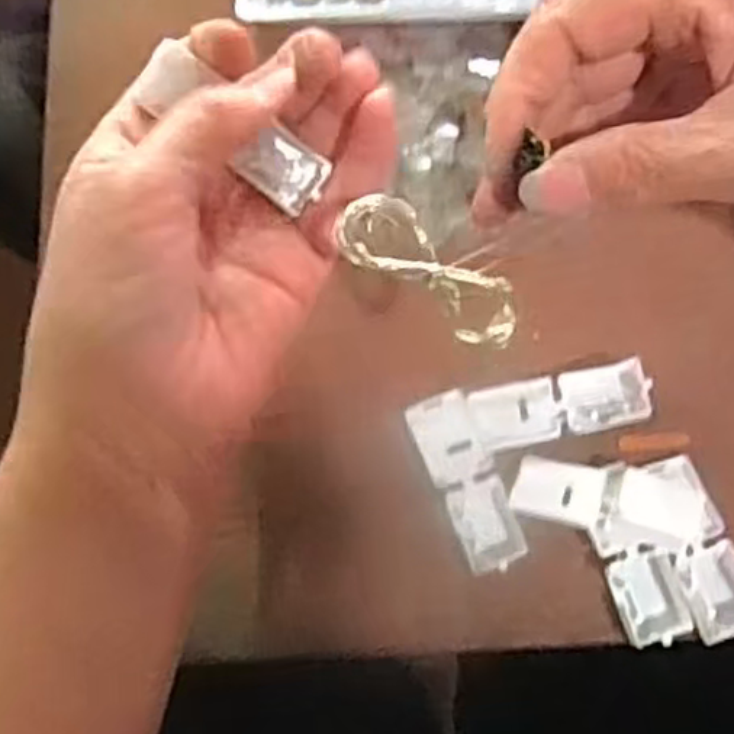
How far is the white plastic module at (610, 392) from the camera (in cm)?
32.1
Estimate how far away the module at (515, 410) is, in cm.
32.1
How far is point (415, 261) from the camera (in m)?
0.25
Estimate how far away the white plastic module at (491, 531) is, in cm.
31.1
